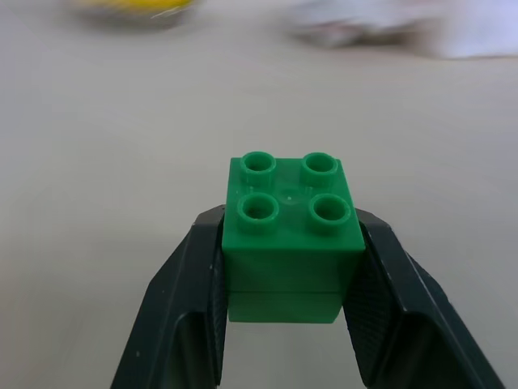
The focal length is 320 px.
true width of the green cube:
3.1 centimetres.
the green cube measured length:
4.6 centimetres.
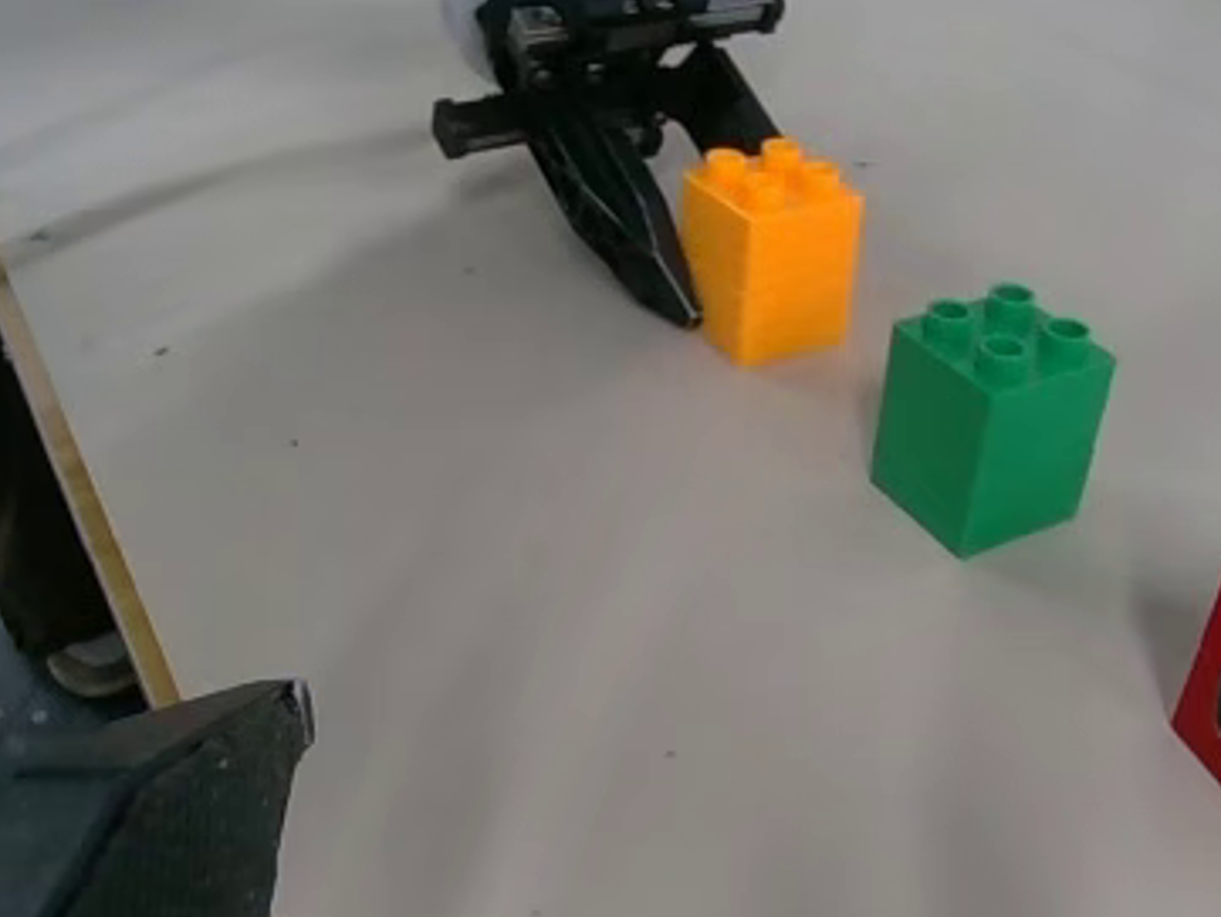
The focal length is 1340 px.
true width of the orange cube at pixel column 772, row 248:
4.0 centimetres.
